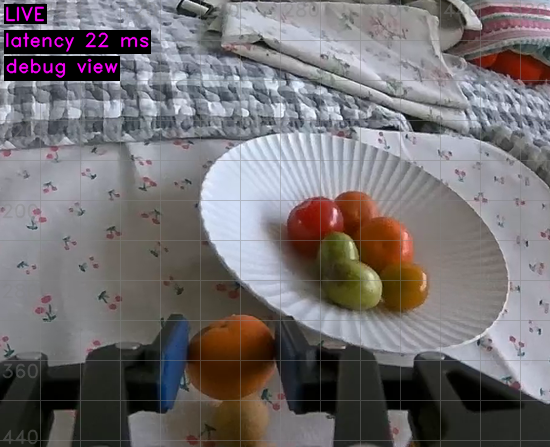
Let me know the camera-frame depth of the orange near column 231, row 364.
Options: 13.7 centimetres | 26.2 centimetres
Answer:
13.7 centimetres
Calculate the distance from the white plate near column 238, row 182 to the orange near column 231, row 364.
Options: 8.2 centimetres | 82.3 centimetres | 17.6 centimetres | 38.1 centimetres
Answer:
17.6 centimetres
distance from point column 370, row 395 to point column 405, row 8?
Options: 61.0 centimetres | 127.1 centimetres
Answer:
61.0 centimetres
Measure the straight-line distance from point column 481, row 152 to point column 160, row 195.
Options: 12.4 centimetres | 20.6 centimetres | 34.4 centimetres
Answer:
34.4 centimetres
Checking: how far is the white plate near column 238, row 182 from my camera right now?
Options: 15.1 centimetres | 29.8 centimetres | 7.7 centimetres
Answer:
29.8 centimetres
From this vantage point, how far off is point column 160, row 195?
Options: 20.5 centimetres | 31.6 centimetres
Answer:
31.6 centimetres
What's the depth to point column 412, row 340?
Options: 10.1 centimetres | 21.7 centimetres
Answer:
21.7 centimetres
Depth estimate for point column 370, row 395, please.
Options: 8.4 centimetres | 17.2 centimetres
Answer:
8.4 centimetres
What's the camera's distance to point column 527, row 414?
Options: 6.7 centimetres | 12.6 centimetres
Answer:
6.7 centimetres
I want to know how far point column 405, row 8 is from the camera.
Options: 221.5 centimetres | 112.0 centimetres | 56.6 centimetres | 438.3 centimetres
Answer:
56.6 centimetres
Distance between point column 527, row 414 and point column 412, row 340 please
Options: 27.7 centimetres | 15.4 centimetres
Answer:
15.4 centimetres
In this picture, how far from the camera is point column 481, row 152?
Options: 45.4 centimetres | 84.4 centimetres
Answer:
45.4 centimetres
